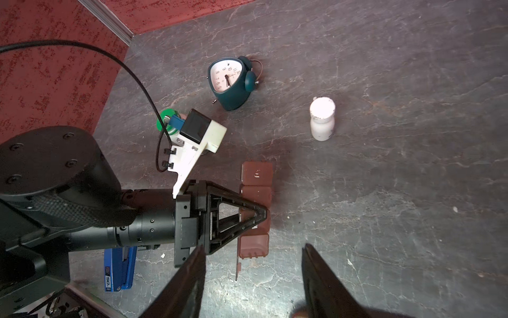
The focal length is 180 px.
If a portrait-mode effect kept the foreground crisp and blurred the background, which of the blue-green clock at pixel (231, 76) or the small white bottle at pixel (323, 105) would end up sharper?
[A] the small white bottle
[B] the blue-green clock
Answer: [A]
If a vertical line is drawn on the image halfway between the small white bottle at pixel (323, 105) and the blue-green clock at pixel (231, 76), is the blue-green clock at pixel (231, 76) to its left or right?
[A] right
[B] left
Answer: [B]
